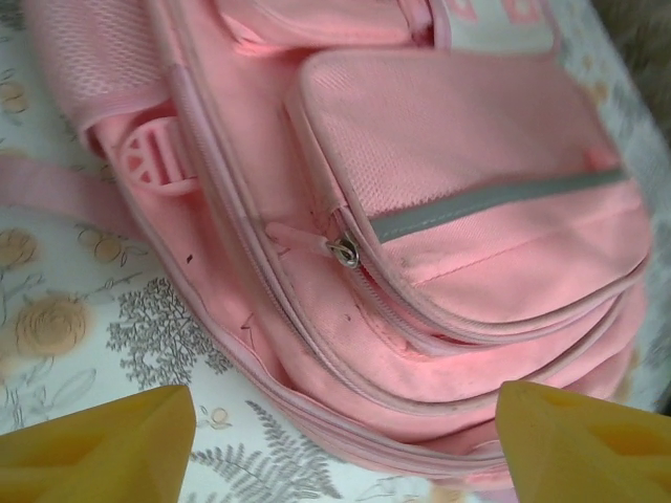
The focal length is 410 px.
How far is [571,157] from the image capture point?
234 millimetres

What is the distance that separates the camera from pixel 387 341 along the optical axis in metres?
0.17

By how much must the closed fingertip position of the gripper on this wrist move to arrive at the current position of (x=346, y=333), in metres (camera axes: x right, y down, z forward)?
(0.001, -0.002, 0.068)

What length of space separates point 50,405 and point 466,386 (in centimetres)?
18.5

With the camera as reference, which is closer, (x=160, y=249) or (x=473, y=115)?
(x=160, y=249)

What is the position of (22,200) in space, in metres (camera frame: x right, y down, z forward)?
(-0.149, -0.024, 0.190)

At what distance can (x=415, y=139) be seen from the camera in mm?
179

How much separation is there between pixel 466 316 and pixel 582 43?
53.9cm

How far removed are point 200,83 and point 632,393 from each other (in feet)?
1.48

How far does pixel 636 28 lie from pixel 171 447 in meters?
0.76

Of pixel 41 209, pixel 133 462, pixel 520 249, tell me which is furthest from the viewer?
pixel 41 209

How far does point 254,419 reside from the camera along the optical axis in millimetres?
218

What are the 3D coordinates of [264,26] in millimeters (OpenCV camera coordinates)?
(-32, -96, 173)

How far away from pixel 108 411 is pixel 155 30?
153 millimetres

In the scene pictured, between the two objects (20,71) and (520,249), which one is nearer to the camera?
(520,249)

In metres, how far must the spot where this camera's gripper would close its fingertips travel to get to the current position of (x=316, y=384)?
0.08

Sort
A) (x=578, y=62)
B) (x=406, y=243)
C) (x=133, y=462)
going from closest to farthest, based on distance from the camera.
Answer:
1. (x=133, y=462)
2. (x=406, y=243)
3. (x=578, y=62)

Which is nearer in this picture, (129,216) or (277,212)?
(277,212)

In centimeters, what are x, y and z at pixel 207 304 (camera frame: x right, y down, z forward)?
(-5.7, 2.2, 17.5)

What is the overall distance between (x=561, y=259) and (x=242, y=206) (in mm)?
140

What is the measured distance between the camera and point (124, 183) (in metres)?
0.17

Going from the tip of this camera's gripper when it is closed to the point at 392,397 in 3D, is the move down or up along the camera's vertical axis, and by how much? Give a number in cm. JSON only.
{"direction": "down", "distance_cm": 2.6}

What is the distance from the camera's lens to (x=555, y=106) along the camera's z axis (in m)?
0.25

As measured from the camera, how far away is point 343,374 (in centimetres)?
16.2

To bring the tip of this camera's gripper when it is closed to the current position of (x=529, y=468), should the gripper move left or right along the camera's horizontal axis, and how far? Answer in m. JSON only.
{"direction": "right", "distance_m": 0.036}

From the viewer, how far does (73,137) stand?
207mm

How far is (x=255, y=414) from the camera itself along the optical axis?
21.9cm
